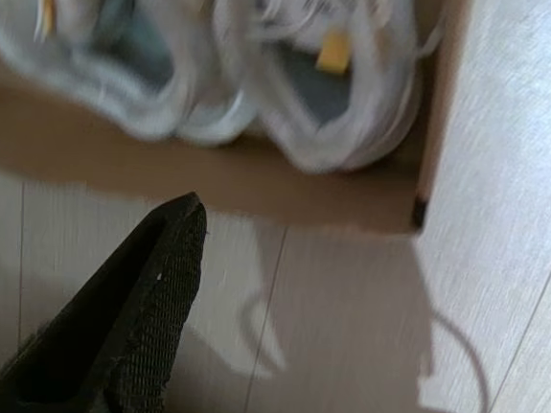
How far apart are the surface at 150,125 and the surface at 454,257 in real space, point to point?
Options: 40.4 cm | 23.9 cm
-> 23.9 cm
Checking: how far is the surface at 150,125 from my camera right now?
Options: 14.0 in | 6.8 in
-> 14.0 in
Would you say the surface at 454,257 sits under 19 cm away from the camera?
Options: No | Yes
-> No
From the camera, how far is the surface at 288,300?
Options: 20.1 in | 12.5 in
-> 20.1 in
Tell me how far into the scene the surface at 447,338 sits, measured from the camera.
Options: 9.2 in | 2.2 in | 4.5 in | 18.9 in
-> 18.9 in
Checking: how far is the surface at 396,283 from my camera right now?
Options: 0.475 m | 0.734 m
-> 0.475 m
